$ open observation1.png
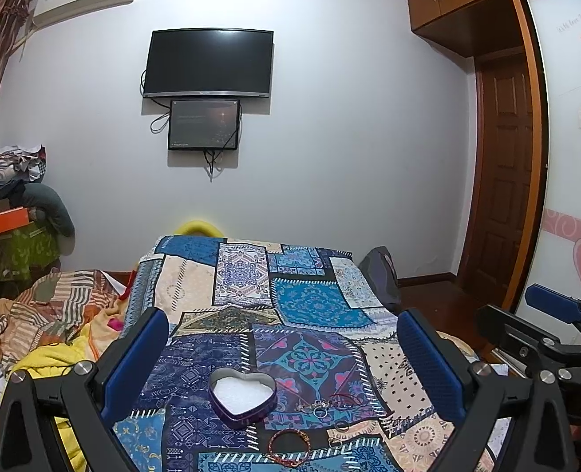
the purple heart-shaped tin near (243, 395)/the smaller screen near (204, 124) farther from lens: The smaller screen
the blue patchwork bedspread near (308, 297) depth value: 0.82 meters
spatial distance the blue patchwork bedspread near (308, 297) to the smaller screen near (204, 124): 1.11 meters
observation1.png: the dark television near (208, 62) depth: 1.27 meters
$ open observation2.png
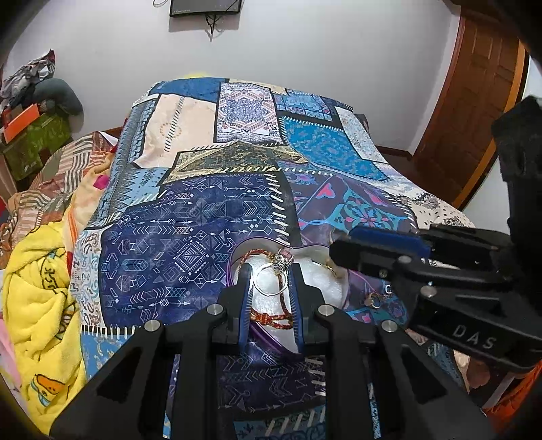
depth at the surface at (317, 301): 0.09 meters
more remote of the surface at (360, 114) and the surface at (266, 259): The surface at (360, 114)
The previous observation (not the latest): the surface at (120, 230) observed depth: 1.47 meters
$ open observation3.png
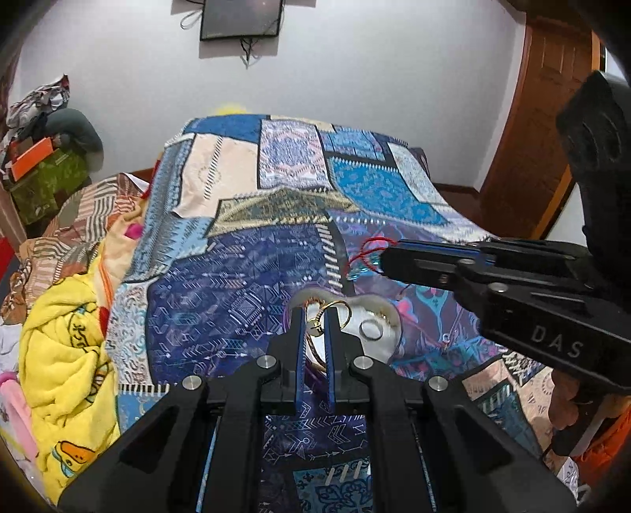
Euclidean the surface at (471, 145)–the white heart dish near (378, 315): 2.12 meters
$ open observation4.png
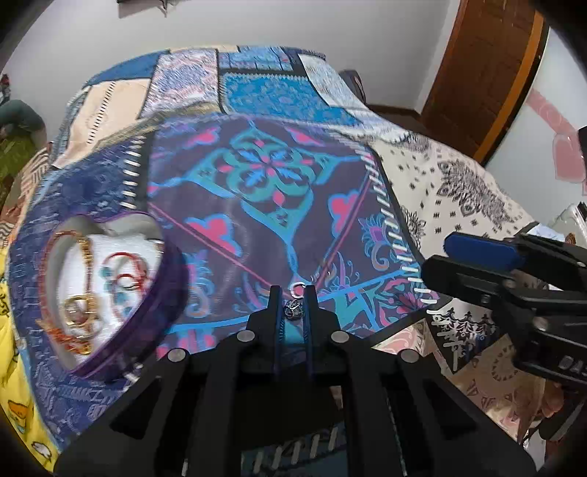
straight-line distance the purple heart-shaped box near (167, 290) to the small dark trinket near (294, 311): 0.07 meters
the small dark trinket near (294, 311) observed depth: 0.13 meters
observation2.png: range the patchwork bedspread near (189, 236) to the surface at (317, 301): 0.14 meters
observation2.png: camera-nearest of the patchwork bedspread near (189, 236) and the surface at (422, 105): The patchwork bedspread near (189, 236)
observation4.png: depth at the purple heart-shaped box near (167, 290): 0.10 meters
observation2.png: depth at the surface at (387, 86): 1.28 meters
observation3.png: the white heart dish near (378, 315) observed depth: 0.21 meters
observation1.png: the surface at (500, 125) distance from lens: 1.52 meters
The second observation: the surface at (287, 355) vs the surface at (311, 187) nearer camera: The surface at (287, 355)
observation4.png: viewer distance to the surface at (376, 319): 0.13 meters
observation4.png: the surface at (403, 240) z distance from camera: 0.17 meters
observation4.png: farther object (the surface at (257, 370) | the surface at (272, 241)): The surface at (272, 241)
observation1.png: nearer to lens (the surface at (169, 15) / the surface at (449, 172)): The surface at (169, 15)
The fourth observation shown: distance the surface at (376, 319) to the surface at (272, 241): 0.09 meters
